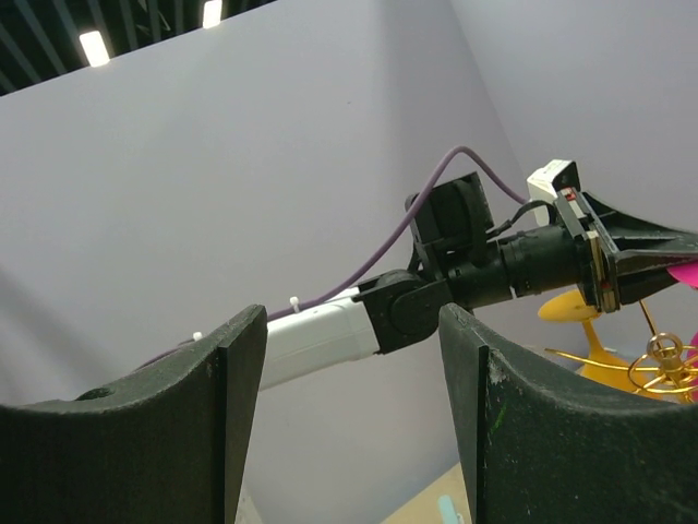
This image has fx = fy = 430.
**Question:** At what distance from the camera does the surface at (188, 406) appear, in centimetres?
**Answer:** approx. 8.1 centimetres

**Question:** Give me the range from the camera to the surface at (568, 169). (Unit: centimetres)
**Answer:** approx. 41.8 centimetres

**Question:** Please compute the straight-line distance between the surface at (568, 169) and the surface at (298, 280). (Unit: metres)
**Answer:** approx. 0.488 metres

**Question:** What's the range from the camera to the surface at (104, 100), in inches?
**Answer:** approx. 27.2 inches

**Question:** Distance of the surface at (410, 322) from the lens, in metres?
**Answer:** approx. 0.375 metres

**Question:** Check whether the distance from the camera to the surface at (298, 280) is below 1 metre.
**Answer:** yes

